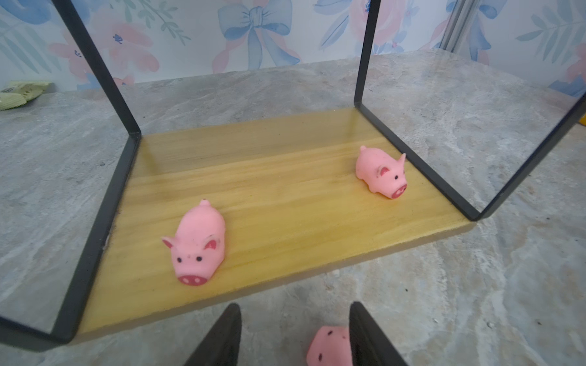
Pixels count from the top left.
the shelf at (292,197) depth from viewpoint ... 192 millimetres
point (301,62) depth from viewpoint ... 503 millimetres
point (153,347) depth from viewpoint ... 126 millimetres
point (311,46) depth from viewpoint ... 491 millimetres
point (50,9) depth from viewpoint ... 333 millimetres
